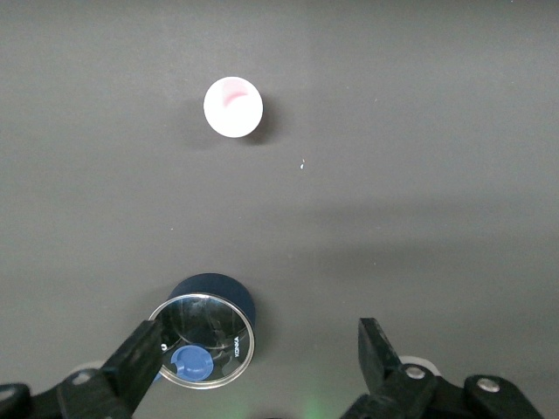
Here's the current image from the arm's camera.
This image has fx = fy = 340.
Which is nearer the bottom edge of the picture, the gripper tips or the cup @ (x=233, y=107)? The gripper tips.
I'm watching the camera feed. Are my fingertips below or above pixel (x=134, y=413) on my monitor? Above.
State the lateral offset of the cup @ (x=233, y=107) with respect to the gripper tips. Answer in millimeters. 59 mm to the left.
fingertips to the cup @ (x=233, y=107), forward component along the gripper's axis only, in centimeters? 33.1 cm.
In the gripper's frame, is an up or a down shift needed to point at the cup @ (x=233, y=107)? Up.
